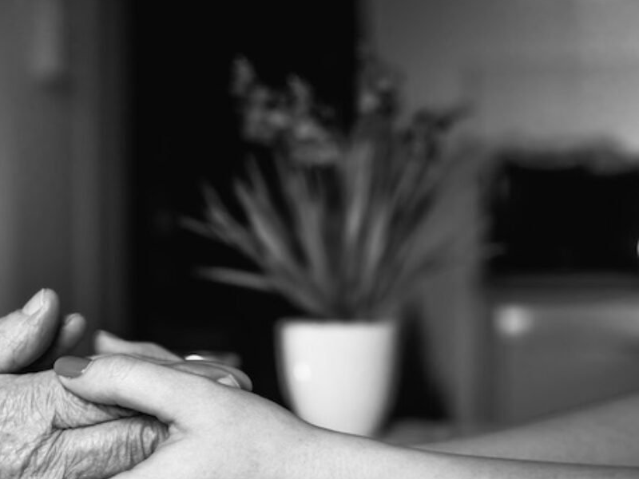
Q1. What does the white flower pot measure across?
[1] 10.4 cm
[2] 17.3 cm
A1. [1] 10.4 cm

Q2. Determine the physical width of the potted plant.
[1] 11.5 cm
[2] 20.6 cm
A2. [2] 20.6 cm

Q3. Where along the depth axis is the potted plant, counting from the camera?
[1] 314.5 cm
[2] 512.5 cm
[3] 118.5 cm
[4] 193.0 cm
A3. [3] 118.5 cm

